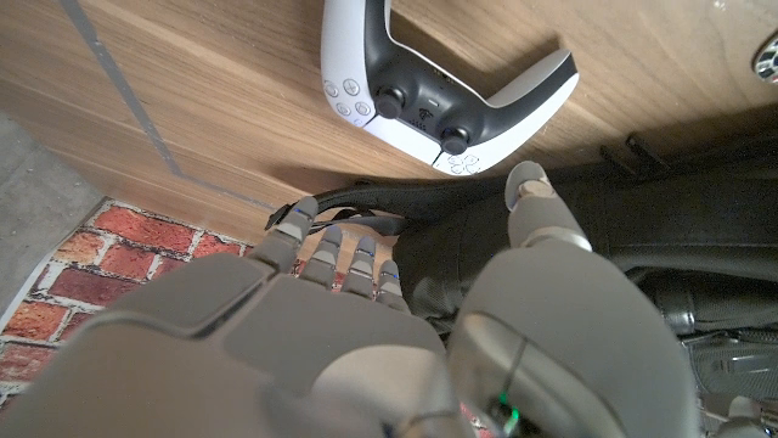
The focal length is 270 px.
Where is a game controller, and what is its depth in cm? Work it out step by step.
Pixel: (393, 93)
Endpoints: (321, 59), (544, 122)
Apparent span = sqrt((544 - 321)^2 + (122 - 59)^2) = 232 px
True span ≈ 14.6 cm
Distance from the camera = focal length * true span / apparent span = 270 * 14.6 / 232 = 17.0 cm
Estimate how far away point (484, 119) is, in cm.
17.5
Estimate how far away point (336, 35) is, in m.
0.150
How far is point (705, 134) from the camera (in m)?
0.198
